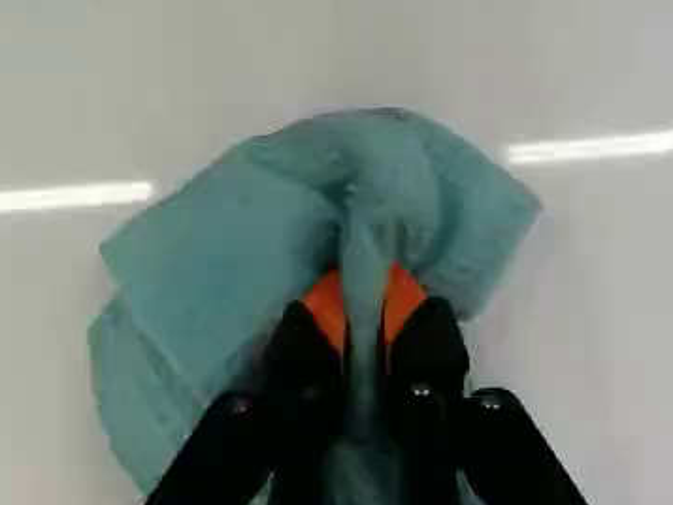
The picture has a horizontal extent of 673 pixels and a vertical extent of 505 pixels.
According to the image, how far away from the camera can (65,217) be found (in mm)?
222

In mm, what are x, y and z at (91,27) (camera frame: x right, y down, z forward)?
(-136, -125, 245)

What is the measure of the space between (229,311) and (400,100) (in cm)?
13.6

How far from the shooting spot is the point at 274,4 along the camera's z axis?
243 millimetres

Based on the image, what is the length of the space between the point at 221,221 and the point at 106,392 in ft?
0.26

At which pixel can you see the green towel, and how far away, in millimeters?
[362,196], 162 millimeters

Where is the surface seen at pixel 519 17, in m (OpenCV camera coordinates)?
(0.101, -0.130, 0.234)

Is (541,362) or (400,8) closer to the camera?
(541,362)

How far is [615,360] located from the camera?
196 mm

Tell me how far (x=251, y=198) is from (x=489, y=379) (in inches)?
5.01

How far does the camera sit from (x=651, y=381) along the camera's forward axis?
194mm

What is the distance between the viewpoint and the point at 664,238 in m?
0.21

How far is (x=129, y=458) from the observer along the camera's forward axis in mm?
183

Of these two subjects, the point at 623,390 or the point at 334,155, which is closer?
the point at 334,155

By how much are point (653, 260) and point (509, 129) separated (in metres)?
0.09

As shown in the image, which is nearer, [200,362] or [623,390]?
[200,362]

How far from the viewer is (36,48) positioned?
0.24 m

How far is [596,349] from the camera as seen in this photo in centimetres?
19.8
